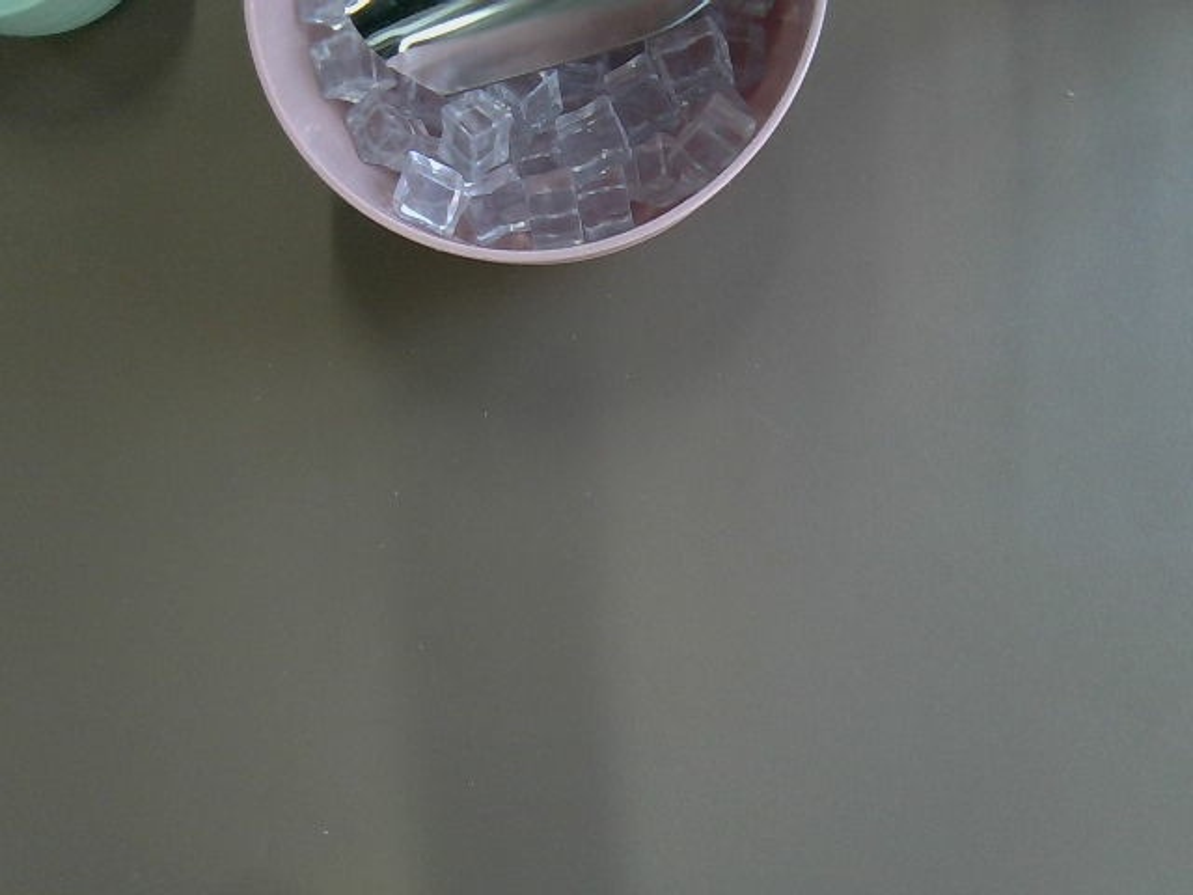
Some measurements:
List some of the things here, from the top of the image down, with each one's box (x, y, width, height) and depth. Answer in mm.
- pink bowl: [244, 0, 584, 265], 305 mm
- clear ice cube: [723, 13, 45, 80], 320 mm
- clear ice cube: [649, 15, 85, 91], 315 mm
- clear ice cube: [309, 28, 86, 75], 323 mm
- clear ice cube: [606, 54, 74, 91], 322 mm
- clear ice cube: [554, 56, 56, 56], 324 mm
- clear ice cube: [487, 69, 76, 62], 322 mm
- clear ice cube: [345, 88, 87, 84], 333 mm
- clear ice cube: [440, 90, 73, 91], 324 mm
- clear ice cube: [671, 91, 86, 97], 305 mm
- clear ice cube: [554, 95, 78, 80], 326 mm
- clear ice cube: [511, 127, 44, 50], 328 mm
- clear ice cube: [628, 132, 65, 77], 317 mm
- clear ice cube: [393, 151, 73, 86], 321 mm
- clear ice cube: [466, 164, 63, 82], 327 mm
- clear ice cube: [578, 166, 56, 76], 322 mm
- clear ice cube: [524, 170, 59, 80], 327 mm

